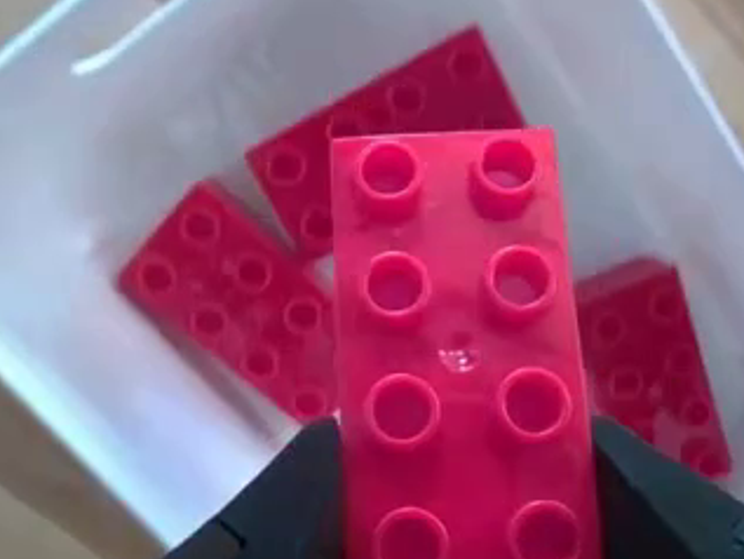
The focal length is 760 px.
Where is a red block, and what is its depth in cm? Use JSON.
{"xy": [456, 372], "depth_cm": 9.6}
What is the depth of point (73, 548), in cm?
22.4
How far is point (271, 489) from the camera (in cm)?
8.2
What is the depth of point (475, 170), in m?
0.099
